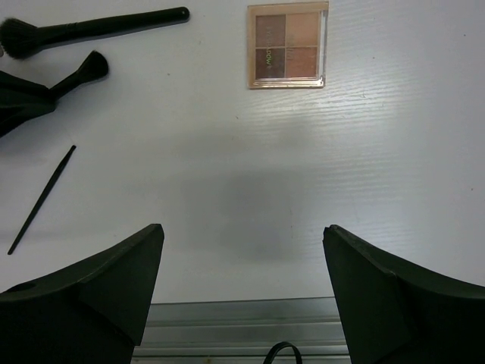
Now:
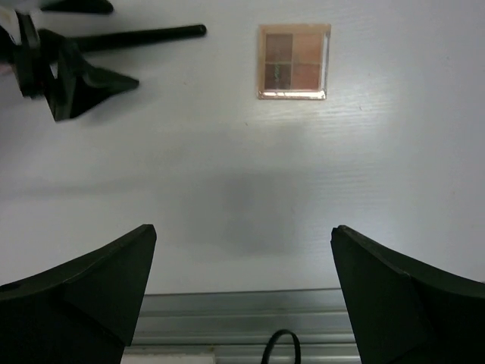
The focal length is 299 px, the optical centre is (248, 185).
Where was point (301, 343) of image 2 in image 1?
[303, 354]
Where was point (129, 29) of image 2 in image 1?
[104, 16]
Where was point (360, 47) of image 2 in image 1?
[362, 26]
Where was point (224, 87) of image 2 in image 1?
[211, 77]
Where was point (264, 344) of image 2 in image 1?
[264, 356]
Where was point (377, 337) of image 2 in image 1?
on the gripper
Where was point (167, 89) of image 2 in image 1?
[148, 81]
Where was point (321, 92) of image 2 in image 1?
[319, 80]
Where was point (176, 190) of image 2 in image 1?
[163, 193]
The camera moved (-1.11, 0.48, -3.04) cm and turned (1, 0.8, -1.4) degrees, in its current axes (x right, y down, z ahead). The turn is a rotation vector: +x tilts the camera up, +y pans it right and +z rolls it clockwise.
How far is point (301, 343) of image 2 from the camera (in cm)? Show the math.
In image 1: (303, 354)
Lens distortion: small
Corrected for the turn = (303, 354) rotated by (-1, -0.8, 1.4) degrees = (295, 362)
Parallax in y = 362 - 343 = 19 px
Pixels from centre = 362 - 185 = 177 px
Depth = (focal length · move down - pixels from centre · move ahead) / parallax = (299 · 0.48 - 177 · (-3.04)) / 19 = (143.52 - (-538.08)) / 19 = 681.6 / 19 = 35.9 cm
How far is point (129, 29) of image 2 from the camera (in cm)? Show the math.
In image 1: (104, 16)
Lens distortion: small
Corrected for the turn = (104, 16) rotated by (-1, -0.8, 1.4) degrees = (104, 18)
Parallax in x = 104 - 129 = -25 px
Pixels from centre = 104 - 248 = -144 px
Depth = (focal length · move right - pixels from centre · move ahead) / parallax = (299 · (-1.11) - (-144) · (-3.04)) / (-25) = (-331.89 - 437.76) / (-25) = -769.65 / (-25) = 30.8 cm
